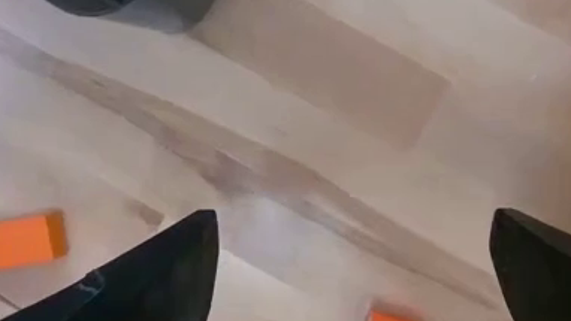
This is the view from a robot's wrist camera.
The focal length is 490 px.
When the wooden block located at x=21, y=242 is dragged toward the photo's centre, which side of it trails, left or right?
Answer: left
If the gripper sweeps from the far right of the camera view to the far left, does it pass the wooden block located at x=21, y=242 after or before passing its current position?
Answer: after
